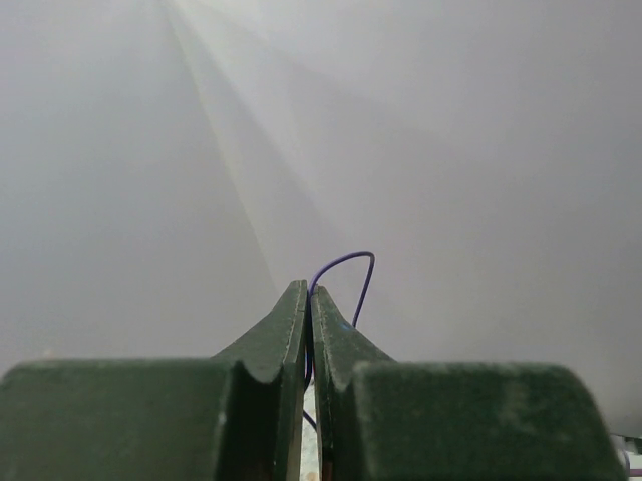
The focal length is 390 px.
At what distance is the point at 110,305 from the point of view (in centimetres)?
69.2

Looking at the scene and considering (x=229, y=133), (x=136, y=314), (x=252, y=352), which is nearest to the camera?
(x=252, y=352)

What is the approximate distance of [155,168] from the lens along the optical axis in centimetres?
77.7

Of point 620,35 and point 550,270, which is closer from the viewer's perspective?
point 620,35

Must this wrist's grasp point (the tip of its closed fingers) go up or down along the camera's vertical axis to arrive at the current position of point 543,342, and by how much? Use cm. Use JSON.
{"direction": "down", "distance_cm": 14.6}

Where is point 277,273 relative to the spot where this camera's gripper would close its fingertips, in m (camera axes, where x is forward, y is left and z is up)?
(0.800, 0.085, -0.052)

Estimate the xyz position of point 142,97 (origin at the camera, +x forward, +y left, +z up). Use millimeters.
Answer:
(772, 336, 290)

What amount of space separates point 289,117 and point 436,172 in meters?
0.286

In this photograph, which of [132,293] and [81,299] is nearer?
[81,299]

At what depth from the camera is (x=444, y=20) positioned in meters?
0.509

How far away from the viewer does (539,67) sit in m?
0.478

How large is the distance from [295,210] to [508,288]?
1.391 ft

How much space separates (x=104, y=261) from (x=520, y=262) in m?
0.697

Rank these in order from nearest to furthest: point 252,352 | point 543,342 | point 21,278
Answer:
point 252,352 < point 21,278 < point 543,342

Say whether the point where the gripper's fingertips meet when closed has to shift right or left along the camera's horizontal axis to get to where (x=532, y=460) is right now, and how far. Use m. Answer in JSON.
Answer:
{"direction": "right", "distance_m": 0.018}

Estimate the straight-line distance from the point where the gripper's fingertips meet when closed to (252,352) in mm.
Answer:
69

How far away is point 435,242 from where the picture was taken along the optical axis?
66.9 centimetres

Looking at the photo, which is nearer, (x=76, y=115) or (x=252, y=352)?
(x=252, y=352)

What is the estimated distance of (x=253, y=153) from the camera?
0.813m

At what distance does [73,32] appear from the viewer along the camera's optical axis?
2.272 ft

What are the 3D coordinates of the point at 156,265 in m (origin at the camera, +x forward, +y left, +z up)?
(0.759, 0.302, -0.040)

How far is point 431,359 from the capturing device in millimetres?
795

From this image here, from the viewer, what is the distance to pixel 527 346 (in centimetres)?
66.9

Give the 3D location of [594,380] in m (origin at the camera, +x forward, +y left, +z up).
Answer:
(0.638, -0.462, -0.224)

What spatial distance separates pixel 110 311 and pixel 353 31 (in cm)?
61.4

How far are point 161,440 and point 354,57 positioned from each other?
0.649m

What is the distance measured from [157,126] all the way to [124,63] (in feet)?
0.422
